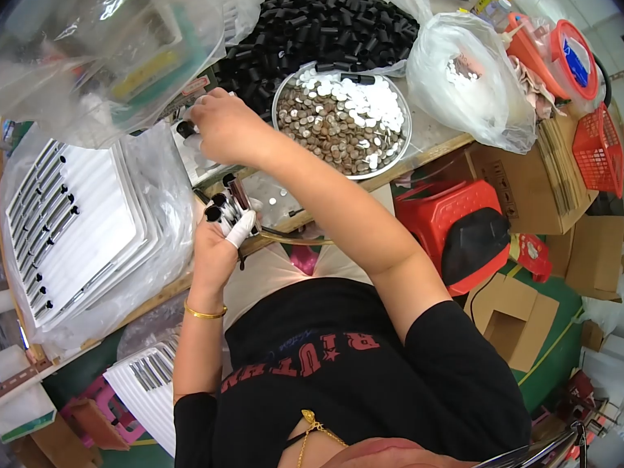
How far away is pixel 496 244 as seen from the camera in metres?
0.55

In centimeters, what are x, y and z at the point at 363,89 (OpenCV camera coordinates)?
(8.6, -24.5, 37.2)

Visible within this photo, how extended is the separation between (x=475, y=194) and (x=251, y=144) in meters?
0.66

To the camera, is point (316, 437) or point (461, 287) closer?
point (316, 437)

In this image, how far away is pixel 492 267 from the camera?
24.09 inches

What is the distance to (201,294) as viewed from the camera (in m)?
0.28

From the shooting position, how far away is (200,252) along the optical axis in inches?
10.85

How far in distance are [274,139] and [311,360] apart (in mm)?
238

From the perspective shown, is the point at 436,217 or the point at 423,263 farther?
the point at 436,217

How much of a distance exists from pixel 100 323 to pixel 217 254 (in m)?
0.32

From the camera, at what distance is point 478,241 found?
0.55m

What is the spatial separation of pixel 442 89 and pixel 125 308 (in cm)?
64.4

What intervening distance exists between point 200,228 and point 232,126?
0.12 m

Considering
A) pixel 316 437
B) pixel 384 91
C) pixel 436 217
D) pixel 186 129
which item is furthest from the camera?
pixel 436 217

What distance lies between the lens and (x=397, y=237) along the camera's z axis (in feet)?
0.90

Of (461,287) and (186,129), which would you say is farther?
(461,287)

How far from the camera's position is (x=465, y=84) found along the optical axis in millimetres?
402

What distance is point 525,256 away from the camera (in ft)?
3.27

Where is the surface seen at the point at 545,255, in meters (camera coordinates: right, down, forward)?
(1.386, 0.110, 1.012)

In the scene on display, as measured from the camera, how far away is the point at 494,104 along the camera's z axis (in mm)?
353

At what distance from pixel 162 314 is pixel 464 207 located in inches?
37.66

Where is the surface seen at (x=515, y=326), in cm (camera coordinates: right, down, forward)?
(97.4, 43.0, 85.1)

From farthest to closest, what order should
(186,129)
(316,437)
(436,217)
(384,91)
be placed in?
1. (436,217)
2. (384,91)
3. (186,129)
4. (316,437)
